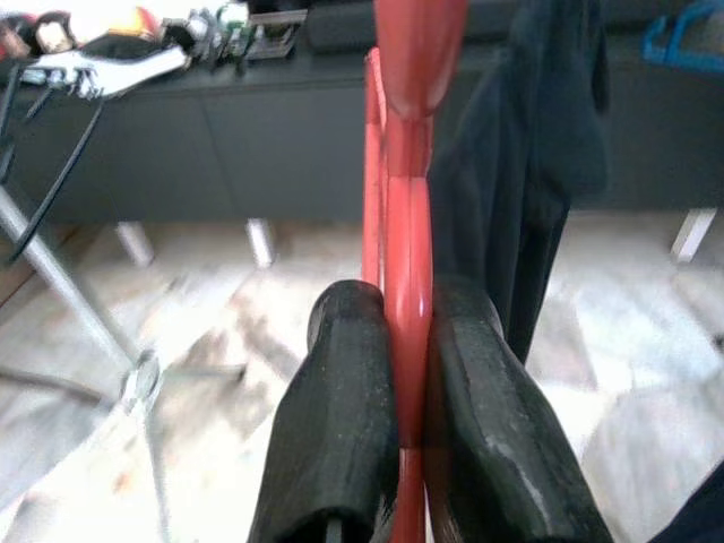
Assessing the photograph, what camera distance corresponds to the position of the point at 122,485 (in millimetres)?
872

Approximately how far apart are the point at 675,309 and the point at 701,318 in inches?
2.11

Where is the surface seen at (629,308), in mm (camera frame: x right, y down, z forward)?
(639, 93, 1084)

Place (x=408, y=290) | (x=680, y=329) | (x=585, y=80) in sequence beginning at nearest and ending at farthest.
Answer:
(x=408, y=290), (x=585, y=80), (x=680, y=329)

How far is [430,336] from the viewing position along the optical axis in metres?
0.076

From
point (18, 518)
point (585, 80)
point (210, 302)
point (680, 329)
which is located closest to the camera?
point (585, 80)

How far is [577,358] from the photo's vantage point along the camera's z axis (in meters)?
0.998

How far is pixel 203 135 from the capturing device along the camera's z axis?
97.9 centimetres

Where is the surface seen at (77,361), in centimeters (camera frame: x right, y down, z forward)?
(-72.0, 23.0, 112.9)

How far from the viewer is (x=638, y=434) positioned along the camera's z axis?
2.813ft

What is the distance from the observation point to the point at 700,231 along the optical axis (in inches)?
43.52

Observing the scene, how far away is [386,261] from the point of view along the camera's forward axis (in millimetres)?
82

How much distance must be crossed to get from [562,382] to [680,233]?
1.818 feet

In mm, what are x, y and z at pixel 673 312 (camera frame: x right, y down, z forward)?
(732, 102, 1062)

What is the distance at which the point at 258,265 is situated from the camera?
4.385 feet

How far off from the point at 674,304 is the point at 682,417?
31.7cm

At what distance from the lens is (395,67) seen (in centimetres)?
6.4

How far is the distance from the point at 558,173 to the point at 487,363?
1.146 feet

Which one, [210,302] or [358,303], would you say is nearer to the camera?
[358,303]

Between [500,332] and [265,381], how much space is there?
1.011 metres

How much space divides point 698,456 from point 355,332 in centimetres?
102.0

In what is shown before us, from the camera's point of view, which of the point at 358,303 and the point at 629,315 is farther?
the point at 629,315

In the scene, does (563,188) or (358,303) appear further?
(563,188)
